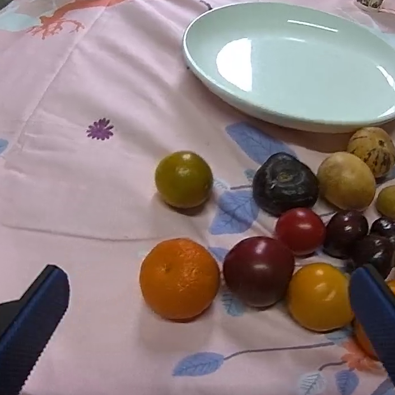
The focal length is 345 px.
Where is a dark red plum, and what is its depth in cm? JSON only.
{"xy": [259, 270], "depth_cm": 17.6}
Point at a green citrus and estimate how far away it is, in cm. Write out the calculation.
Location: (183, 179)
Opposite edges: (178, 151), (190, 210)
Size in the image = √((190 - 178)² + (210 - 151)²) = 60 px
Actual size ≈ 4.0 cm
Distance = focal length · actual size / size in the image = 345 · 4.0 / 60 = 23.0 cm
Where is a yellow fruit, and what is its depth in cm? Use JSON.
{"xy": [320, 296], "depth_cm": 16.5}
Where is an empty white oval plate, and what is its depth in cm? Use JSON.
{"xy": [300, 70], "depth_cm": 36.0}
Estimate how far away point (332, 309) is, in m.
0.164
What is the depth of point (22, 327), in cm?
7.5
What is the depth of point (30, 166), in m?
0.262
